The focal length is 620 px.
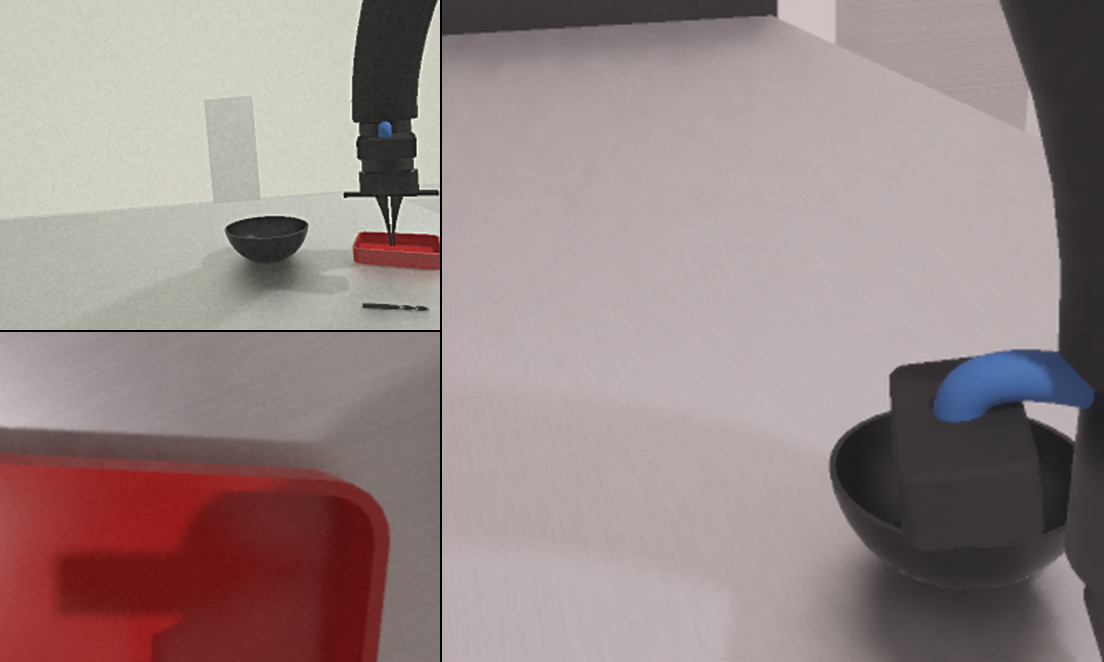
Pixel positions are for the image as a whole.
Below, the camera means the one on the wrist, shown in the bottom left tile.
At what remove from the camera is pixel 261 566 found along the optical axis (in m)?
0.141

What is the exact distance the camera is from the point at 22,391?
0.132 meters

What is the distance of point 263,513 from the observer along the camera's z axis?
13.9 cm

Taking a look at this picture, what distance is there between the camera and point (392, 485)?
0.144 m

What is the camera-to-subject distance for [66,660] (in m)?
0.139

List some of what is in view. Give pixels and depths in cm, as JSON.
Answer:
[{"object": "tray", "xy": [95, 590], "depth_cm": 13.7}]
